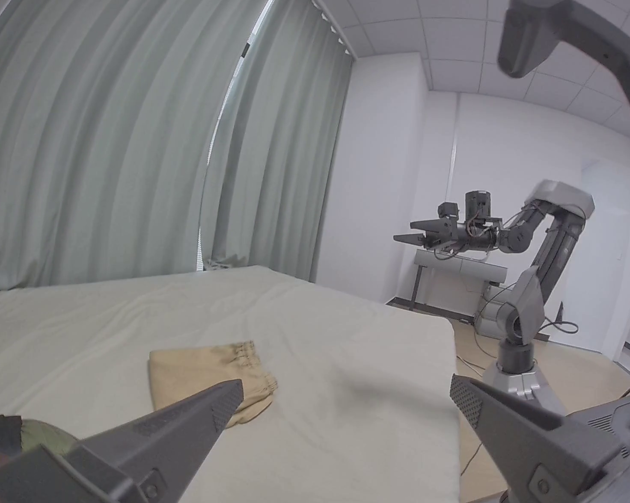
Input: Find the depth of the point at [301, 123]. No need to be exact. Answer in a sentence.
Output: The distance from the camera to the point at [301, 123] is 1.8 m.
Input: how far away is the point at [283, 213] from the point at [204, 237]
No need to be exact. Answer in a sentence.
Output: The distance of the point at [204, 237] from the point at [283, 213] is about 0.7 m.
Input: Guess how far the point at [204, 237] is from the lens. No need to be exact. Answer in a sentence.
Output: The point at [204, 237] sits 1.4 m from the camera.
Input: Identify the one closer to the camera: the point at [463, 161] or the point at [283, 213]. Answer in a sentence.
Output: Checking the point at [463, 161] against the point at [283, 213], the one with less depth is the point at [283, 213].
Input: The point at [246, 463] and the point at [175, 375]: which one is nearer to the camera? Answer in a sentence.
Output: In the depth comparison of the point at [246, 463] and the point at [175, 375], the closer one is the point at [246, 463].
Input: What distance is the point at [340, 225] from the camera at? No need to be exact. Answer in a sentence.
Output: Along the camera's viewing axis, the point at [340, 225] is 2.3 m out.
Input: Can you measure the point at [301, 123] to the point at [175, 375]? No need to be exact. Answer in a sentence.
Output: Taking depth into account, the point at [301, 123] and the point at [175, 375] are 2.0 m apart.
